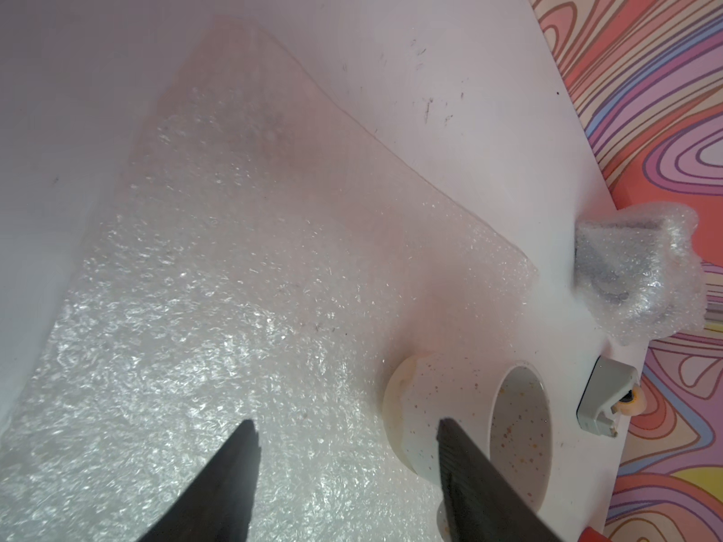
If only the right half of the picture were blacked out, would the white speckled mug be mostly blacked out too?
Yes
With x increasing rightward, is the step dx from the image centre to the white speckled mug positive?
Yes
